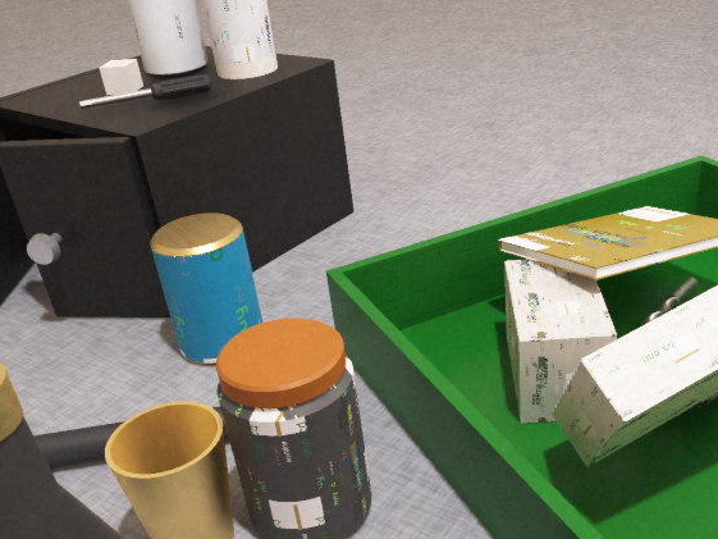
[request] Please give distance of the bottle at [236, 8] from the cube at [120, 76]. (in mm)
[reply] 131
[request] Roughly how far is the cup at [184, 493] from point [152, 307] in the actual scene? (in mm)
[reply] 330
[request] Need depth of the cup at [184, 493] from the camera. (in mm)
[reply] 448
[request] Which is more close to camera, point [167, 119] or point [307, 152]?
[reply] point [167, 119]
